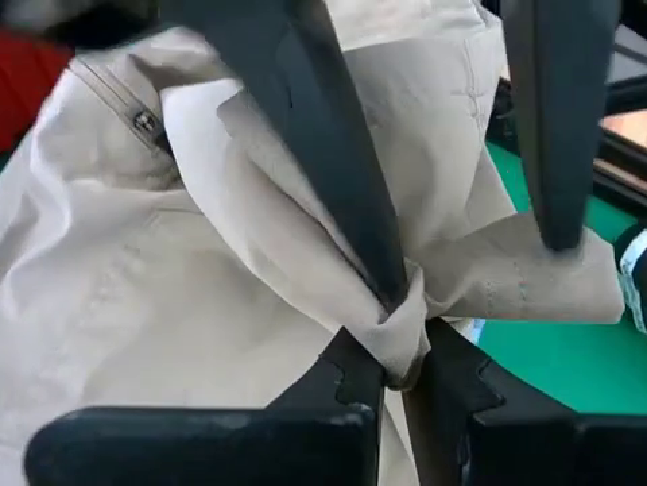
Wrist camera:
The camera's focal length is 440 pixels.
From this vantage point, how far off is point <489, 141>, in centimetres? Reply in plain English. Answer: That's 42.5 centimeters.
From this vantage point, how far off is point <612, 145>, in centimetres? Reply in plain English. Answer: That's 42.4 centimeters.
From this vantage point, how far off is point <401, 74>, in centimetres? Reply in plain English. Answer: That's 9.7 centimeters.
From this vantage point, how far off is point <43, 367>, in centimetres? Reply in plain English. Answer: That's 19.6 centimeters.
